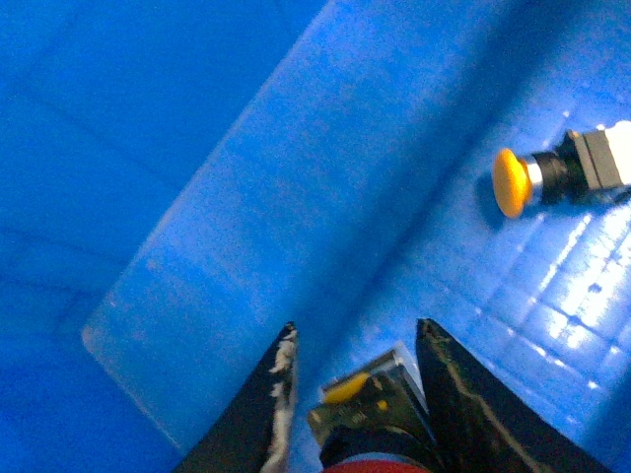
Looking at this photo, what's the depth of the red button at (375, 408)? Measure in cm. 9.9 centimetres
Depth estimate for the box floor at (297, 197), please. Measure in cm. 27.1 centimetres
Is the spot at (105, 276) more remote from the camera than the spot at (469, 301)? Yes
Distance, the box floor at (297, 197) to the red button at (375, 408)? Measure in cm. 19.0 centimetres
Do you think the spot at (409, 135) or the spot at (614, 256) is closer to the camera? The spot at (614, 256)
What is the Euclidean distance between the spot at (105, 276) and the spot at (211, 257)? Measure in cm. 7.3 centimetres
How far away does the spot at (105, 90) sit from the point where this was shot? Measure in cm. 19.5 centimetres
Estimate depth: the spot at (555, 81). Measure in cm. 25.3 centimetres
